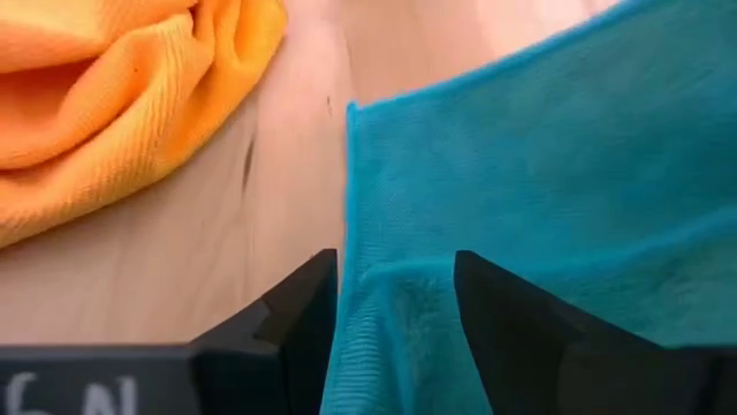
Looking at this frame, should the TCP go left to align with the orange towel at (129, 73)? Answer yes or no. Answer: Yes.
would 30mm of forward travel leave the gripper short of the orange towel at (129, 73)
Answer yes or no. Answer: Yes.
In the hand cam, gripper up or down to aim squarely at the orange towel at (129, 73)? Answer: Up.
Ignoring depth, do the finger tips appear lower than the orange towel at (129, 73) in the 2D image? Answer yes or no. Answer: Yes.
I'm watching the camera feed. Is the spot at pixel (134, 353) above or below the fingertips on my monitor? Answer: Below.
